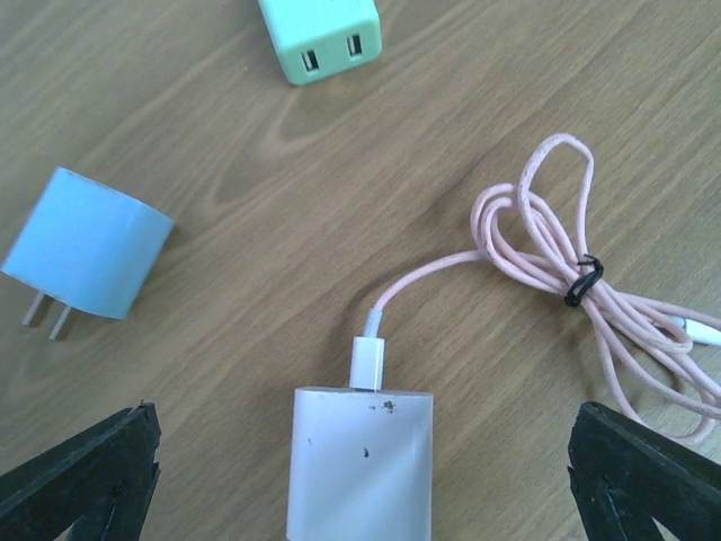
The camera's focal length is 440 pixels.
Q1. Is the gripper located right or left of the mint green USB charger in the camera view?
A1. right

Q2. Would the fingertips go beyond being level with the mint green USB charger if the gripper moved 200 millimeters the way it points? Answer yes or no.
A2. yes

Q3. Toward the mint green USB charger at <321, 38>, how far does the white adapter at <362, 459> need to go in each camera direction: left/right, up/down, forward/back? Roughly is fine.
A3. 14 millimeters to the left; 137 millimeters up; 36 millimeters forward

